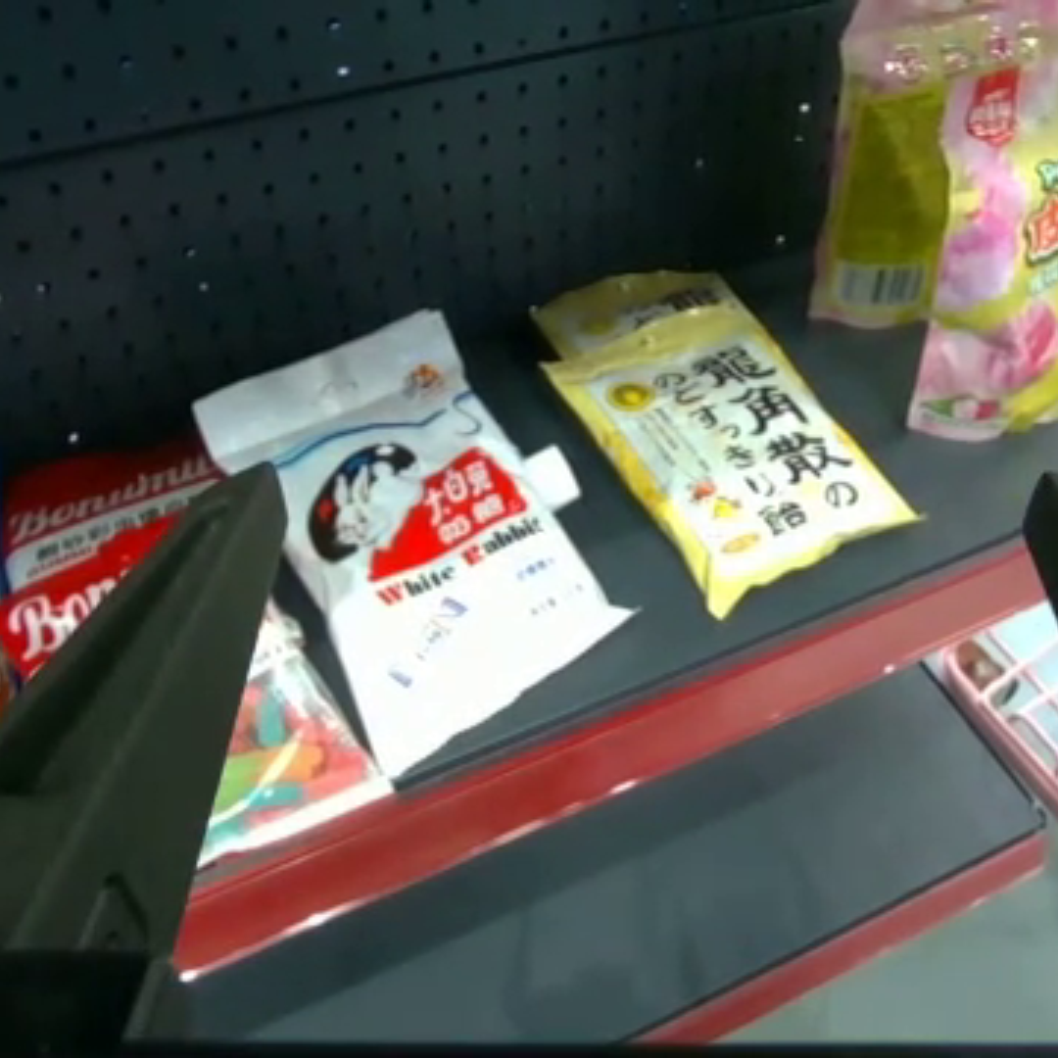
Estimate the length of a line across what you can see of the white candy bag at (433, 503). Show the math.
Real size ~ 12.4 cm
Edges: (305, 584), (516, 451)
Size in pixels = sqrt((516 - 305)**2 + (584 - 451)**2) = 249 px
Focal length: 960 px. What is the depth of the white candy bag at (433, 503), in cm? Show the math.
Distance from the camera = focal length * real size / size in pixels = 960 * 12.4 / 249 = 47.8 cm
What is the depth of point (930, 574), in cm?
50.3
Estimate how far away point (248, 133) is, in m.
0.481
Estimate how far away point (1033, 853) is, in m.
0.842
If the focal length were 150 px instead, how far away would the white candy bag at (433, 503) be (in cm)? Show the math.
Distance from the camera = focal length * real size / size in pixels = 150 * 12.4 / 249 = 7.5 cm
